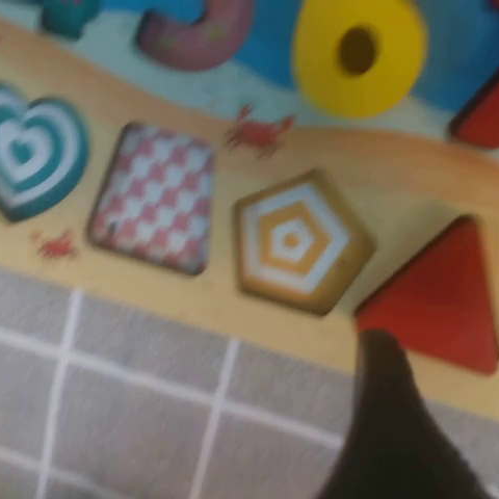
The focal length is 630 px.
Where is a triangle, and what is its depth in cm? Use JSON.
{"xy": [442, 301], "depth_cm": 15.7}
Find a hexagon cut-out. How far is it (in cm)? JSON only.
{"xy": [291, 242], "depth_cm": 16.3}
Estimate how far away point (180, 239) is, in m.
0.17
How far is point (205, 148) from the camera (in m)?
0.16
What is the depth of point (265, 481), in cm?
18.3
